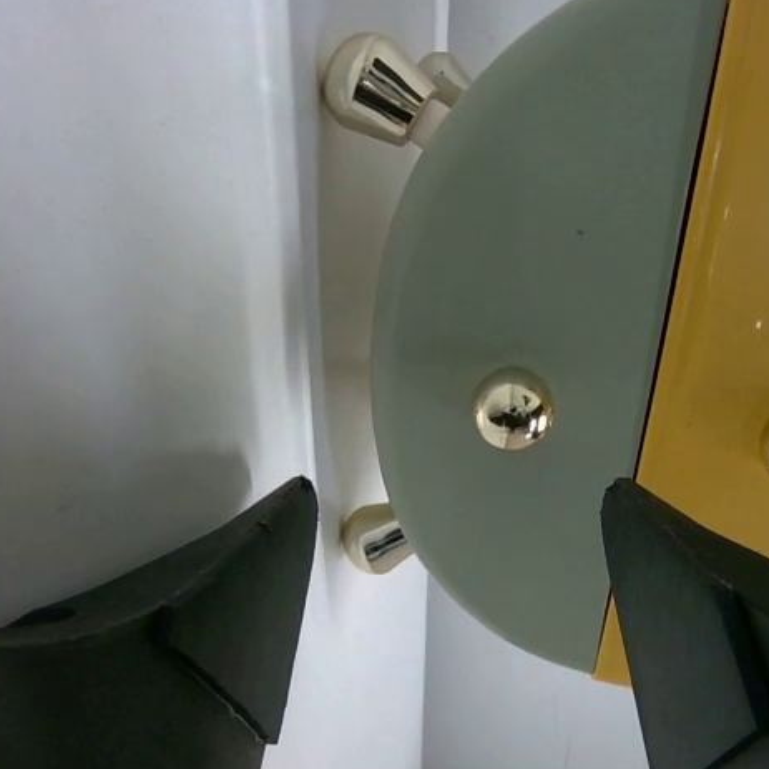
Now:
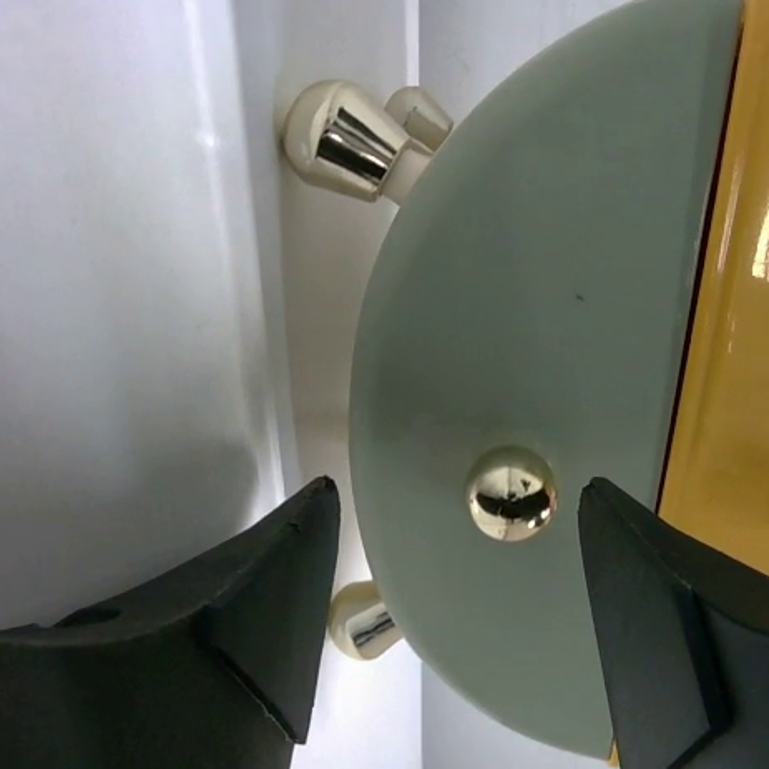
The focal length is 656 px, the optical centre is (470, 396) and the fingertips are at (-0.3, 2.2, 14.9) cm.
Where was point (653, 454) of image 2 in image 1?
[641, 387]
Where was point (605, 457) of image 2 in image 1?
[597, 381]
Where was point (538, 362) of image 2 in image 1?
[541, 292]
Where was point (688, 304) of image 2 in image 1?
[673, 258]
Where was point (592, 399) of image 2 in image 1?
[587, 327]
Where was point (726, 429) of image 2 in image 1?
[706, 361]
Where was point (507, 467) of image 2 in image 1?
[510, 384]
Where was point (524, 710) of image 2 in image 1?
[519, 617]
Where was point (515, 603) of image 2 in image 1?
[515, 512]
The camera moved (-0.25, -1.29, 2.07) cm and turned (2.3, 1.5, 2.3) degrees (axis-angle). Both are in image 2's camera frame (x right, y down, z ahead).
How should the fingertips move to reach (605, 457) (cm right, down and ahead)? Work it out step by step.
In image 1: (597, 381)
Lens distortion: small
Corrected for the turn = (597, 381) rotated by (-2.3, -1.5, -2.3) degrees = (579, 403)
Parallax in y = 403 - 457 = -54 px
Pixels from centre = 403 - 396 = 7 px
Depth = (focal length · move down - pixels from centre · move ahead) / parallax = (656 · (-1.29) - 7 · 2.07) / (-54) = (-846.24 - 14.49) / (-54) = -860.73 / (-54) = 15.9 cm
Right of the camera = (x - centre x) · depth / focal length = (605 - 470) · 15.9 / 656 = 3.3 cm
Down from the camera = (y - centre y) · depth / focal length = (457 - 396) · 15.9 / 656 = 1.5 cm
From the fingertips = (right, down, depth) - fingertips = (3.3, 1.5, 15.9) - (-0.3, 2.2, 14.9) = (3.6, -0.7, 1.0) cm
Between the fingers? maybe
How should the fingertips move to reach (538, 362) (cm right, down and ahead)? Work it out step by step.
In image 1: (541, 292)
Lens distortion: small
Corrected for the turn = (541, 292) rotated by (-2.3, -1.5, -2.3) degrees = (520, 317)
Parallax in y = 317 - 362 = -45 px
Pixels from centre = 317 - 396 = -79 px
Depth = (focal length · move down - pixels from centre · move ahead) / parallax = (656 · (-1.29) - (-79) · 2.07) / (-45) = (-846.24 - (-163.53)) / (-45) = -682.71 / (-45) = 15.2 cm
Right of the camera = (x - centre x) · depth / focal length = (538 - 470) · 15.2 / 656 = 1.6 cm
Down from the camera = (y - centre y) · depth / focal length = (362 - 396) · 15.2 / 656 = -0.8 cm
From the fingertips = (right, down, depth) - fingertips = (1.6, -0.8, 15.2) - (-0.3, 2.2, 14.9) = (1.9, -3.0, 0.3) cm
Between the fingers? no
